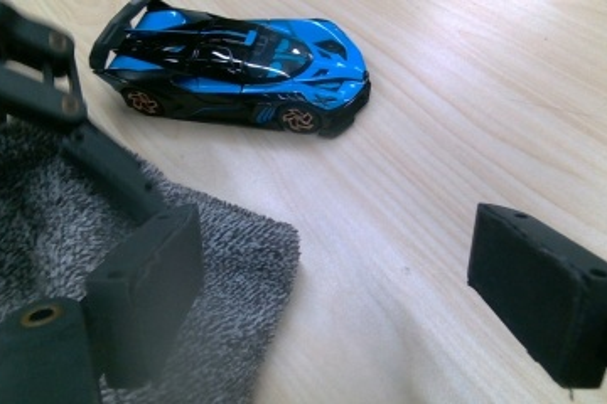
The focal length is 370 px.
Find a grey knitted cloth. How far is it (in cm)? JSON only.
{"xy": [36, 226], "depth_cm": 11.3}
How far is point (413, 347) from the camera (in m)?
0.141
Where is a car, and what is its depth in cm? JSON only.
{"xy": [196, 66], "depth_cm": 18.9}
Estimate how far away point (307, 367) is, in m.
0.141
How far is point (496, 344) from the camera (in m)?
0.140
